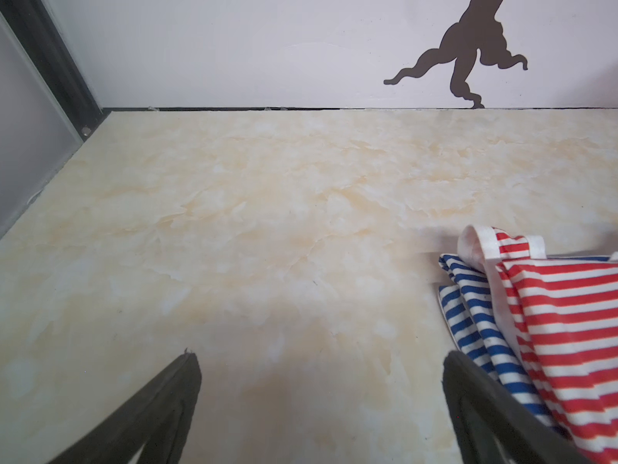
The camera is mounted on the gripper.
From where the picture was taken, the surface at (87,97) is about 373 mm away.
In the comparison between the surface at (349,254) and the surface at (80,55), the closer to the camera is the surface at (349,254).
Of the surface at (349,244) and the surface at (443,87), nearest the camera position is the surface at (349,244).
The estimated depth of the surface at (56,226) from the camera is 232 mm.
The surface at (40,426) has a depth from the camera of 146 mm.
